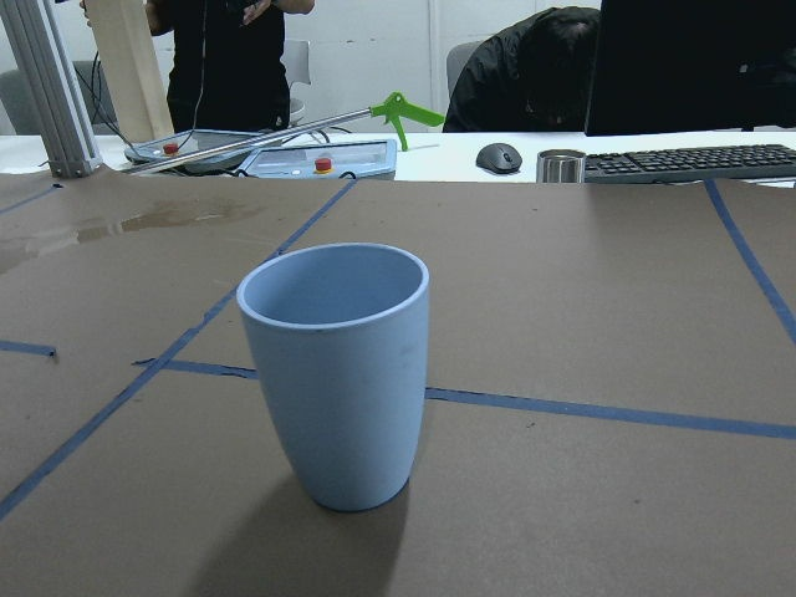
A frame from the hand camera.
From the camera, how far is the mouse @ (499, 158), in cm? Its depth is about 105.4 centimetres.
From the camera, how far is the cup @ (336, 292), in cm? Its depth is about 27.2 centimetres.
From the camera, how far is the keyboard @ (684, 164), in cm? Its depth is about 96.2 centimetres.
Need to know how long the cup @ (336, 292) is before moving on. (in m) It measures roughly 0.121 metres.
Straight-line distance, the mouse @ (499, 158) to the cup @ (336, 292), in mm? roughly 849 millimetres
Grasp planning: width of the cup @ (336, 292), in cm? roughly 7.0 centimetres
